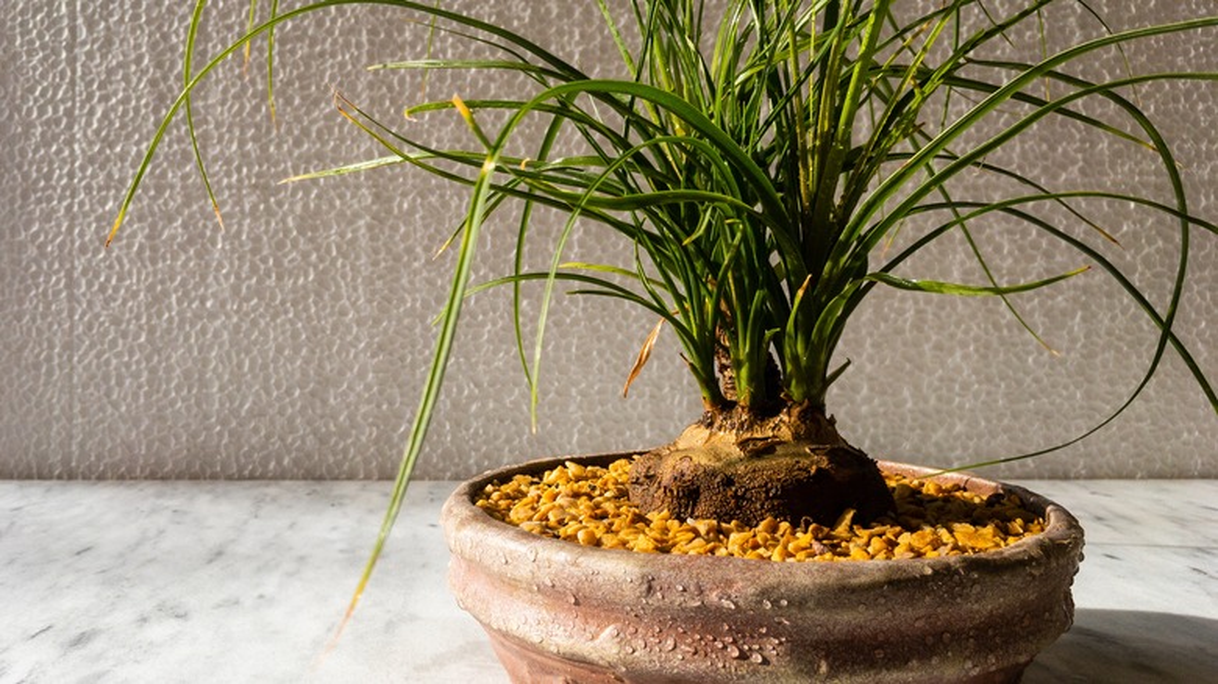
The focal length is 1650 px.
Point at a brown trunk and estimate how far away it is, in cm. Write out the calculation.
Location: (759, 470)
Edge pixels: (631, 470), (881, 477)
Apparent size = sqrt((881 - 631)^2 + (477 - 470)^2) = 250 px
Real size: about 8.6 cm
Distance = focal length * real size / apparent size = 1650 * 8.6 / 250 = 56.8 cm
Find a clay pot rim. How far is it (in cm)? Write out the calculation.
Location: (887, 569)
Edge pixels: (447, 527), (1079, 541)
Apparent size = sqrt((1079 - 447)^2 + (541 - 527)^2) = 632 px
Real size: about 19.7 cm
Distance = focal length * real size / apparent size = 1650 * 19.7 / 632 = 51.4 cm
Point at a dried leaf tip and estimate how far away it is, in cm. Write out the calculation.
Location: (642, 356)
Edge pixels: (622, 395), (662, 319)
Apparent size = sqrt((662 - 622)^2 + (395 - 319)^2) = 86 px
Real size: about 3.4 cm
Distance = focal length * real size / apparent size = 1650 * 3.4 / 86 = 65.2 cm
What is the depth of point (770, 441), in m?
0.57
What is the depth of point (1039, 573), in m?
0.50
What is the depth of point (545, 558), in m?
0.51
